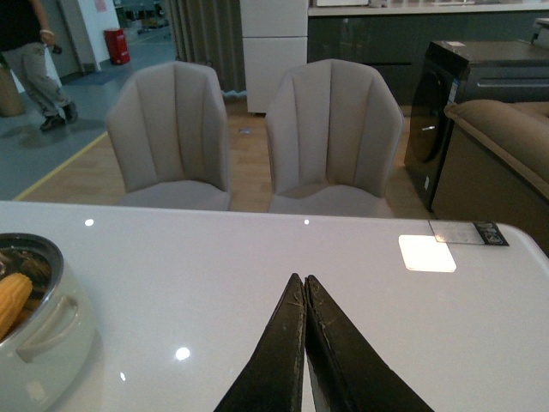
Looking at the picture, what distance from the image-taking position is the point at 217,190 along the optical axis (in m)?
1.433

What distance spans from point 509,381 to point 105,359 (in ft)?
1.789

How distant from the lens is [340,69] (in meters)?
1.154

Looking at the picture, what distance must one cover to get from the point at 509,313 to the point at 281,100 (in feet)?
2.949

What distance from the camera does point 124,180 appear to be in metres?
1.398

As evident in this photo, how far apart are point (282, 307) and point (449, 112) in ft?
6.274

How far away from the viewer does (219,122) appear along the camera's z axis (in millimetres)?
1254

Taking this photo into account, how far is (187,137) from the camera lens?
1341 mm

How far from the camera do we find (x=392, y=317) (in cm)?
53.6

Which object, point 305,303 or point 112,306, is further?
point 112,306

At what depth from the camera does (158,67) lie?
4.068 feet

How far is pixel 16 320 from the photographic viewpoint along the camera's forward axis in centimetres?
46.2

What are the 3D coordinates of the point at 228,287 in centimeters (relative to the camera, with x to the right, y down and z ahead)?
(-8.0, 13.5, 59.3)

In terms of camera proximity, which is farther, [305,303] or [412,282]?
[412,282]

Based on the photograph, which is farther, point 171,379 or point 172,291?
point 172,291

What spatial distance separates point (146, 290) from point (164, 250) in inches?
4.42

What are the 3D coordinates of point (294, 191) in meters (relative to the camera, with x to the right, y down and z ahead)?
(0.082, -0.074, 1.400)
